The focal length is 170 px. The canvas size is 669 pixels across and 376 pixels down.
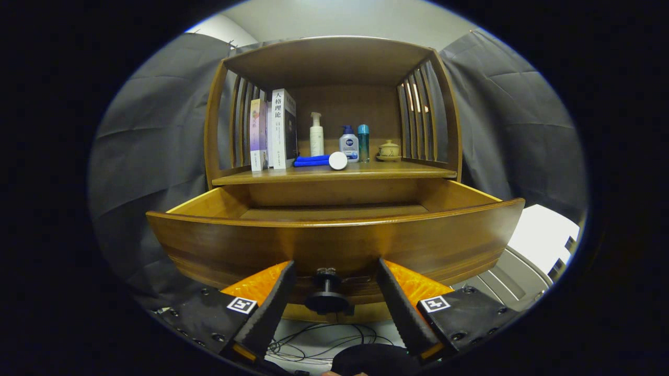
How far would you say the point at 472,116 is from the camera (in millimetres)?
771

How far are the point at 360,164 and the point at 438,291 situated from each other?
16.08 inches

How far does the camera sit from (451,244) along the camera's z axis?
0.14 m

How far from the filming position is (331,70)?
41.2 cm

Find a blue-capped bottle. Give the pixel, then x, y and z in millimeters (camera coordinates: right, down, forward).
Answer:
(349,143), at (33, -185, 511)

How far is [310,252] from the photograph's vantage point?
0.436ft

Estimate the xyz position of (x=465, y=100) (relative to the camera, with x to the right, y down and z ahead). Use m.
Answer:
(0.929, -0.800, 0.787)

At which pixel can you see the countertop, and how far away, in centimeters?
(335, 172), 31.8 centimeters

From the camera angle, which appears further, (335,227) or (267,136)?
(267,136)

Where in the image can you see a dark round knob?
(326, 296)

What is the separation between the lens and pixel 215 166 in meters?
0.32

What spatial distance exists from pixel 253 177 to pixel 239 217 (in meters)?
0.15

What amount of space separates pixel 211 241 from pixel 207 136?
29.5 centimetres

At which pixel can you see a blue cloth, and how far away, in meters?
(312,163), 0.468 meters

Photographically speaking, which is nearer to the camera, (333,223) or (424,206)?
(333,223)

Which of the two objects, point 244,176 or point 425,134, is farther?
point 425,134

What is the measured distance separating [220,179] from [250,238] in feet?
0.89

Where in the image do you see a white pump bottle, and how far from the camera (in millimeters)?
(316,136), 507 millimeters

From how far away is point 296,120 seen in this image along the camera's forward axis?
0.58 m

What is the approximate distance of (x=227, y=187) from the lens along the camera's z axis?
1.088 feet

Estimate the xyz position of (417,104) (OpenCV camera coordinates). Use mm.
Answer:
(247, -326, 421)

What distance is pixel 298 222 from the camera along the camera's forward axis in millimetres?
128

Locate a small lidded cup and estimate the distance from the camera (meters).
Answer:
(389, 150), 0.527 meters
